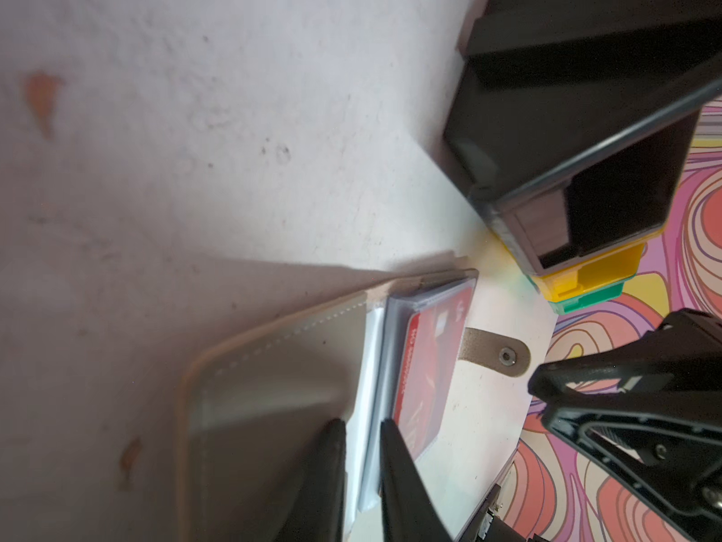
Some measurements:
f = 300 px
[INFO] the surface at x=565, y=393 distance from lens: 13.0 cm
[INFO] the surface at x=668, y=182 distance to camera: 15.6 cm
[INFO] straight-line distance the surface at x=421, y=377 to the surface at x=407, y=331: 3.3 cm
[INFO] farther from viewpoint the surface at x=421, y=377 vs the surface at x=407, y=331: The surface at x=421, y=377
[INFO] the surface at x=429, y=322 observed depth: 11.8 cm
